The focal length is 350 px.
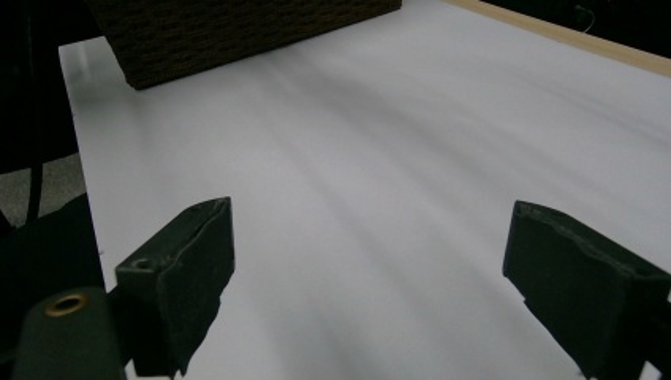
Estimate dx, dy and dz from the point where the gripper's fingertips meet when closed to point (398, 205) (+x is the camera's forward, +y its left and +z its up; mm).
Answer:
(130, -35, -4)

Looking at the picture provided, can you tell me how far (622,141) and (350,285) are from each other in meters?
0.25

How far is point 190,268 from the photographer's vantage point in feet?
0.23

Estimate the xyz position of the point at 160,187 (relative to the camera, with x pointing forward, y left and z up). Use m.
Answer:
(0.269, 0.137, 0.002)

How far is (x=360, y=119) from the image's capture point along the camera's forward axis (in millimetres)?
316

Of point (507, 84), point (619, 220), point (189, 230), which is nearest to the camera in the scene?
point (189, 230)

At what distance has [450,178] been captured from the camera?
256mm

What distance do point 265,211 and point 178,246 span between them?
18.0 cm

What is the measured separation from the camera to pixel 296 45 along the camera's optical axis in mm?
431

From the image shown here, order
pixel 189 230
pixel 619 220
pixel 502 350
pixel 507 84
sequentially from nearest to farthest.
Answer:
pixel 189 230, pixel 502 350, pixel 619 220, pixel 507 84

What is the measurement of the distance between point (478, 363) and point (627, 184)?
0.583 ft

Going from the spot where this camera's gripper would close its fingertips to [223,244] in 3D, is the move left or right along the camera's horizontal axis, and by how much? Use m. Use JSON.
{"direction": "left", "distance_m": 0.037}

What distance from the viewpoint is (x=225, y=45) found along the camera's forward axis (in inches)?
15.01

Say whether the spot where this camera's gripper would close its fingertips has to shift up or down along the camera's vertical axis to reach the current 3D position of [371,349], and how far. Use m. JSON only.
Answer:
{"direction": "down", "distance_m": 0.075}

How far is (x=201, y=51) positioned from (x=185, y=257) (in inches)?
14.29

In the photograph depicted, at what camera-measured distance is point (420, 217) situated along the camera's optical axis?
232mm

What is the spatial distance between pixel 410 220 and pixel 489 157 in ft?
0.30

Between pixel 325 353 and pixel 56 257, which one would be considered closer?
pixel 325 353

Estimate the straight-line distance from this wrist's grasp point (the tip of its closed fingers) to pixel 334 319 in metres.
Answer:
0.10

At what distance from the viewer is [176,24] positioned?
344 mm

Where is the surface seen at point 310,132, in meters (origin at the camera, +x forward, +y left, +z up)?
(0.307, 0.021, 0.051)

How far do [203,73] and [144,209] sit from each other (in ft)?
0.66

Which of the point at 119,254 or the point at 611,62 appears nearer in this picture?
the point at 119,254

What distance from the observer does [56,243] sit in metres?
0.26

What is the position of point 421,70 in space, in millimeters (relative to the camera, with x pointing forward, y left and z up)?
(371, -94, 129)

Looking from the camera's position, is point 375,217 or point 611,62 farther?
point 611,62

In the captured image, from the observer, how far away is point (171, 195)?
0.26 meters
